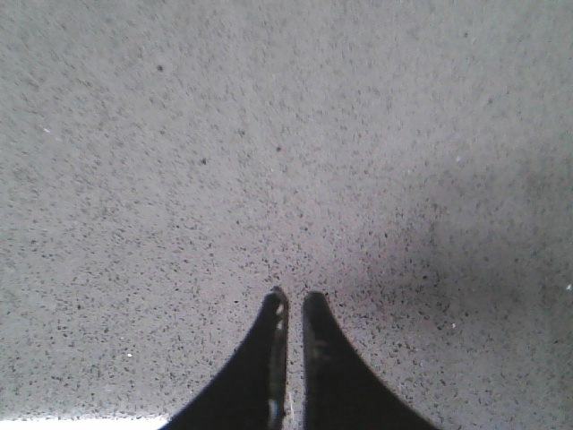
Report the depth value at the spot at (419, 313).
Looking through the camera, the spot at (419, 313) is about 12.1 inches away.
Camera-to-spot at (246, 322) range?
Relative to the camera, the spot at (246, 322) sits at a depth of 12.2 inches.
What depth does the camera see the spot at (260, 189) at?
From where the picture was taken, the spot at (260, 189) is about 13.3 inches away.
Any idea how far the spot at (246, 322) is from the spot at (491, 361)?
The Euclidean distance from the spot at (246, 322) to the spot at (491, 361) measures 6.6 inches.
